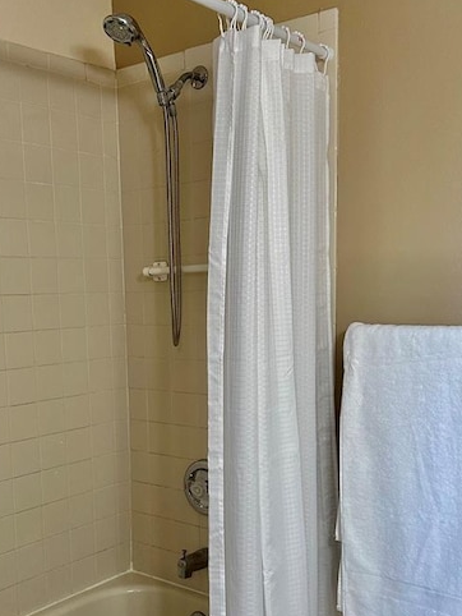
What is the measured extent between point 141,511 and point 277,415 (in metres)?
0.98

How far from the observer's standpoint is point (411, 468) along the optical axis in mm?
1804

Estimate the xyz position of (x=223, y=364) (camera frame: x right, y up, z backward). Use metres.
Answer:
(-0.02, -0.13, -1.69)

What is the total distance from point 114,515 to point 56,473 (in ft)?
1.01

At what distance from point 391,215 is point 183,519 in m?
1.13

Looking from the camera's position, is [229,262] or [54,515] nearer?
[229,262]

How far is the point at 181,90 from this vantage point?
234 centimetres

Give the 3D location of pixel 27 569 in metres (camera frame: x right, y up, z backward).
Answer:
(-0.60, -0.77, -2.16)

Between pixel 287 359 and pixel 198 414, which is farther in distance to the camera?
pixel 198 414

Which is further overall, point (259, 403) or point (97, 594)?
point (97, 594)

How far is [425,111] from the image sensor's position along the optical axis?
1.92 meters

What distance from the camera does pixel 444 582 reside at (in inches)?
68.4

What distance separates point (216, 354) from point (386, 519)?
0.60m

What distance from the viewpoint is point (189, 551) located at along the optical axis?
7.82 ft

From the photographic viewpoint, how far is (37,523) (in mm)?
2204

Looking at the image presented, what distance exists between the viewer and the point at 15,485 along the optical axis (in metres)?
2.14

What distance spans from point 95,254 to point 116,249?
0.10 meters

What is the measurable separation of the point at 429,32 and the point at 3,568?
5.83ft

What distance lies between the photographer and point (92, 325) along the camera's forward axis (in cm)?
242

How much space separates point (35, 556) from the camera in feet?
7.18

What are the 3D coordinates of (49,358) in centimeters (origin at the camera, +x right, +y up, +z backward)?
(-55, -15, -226)
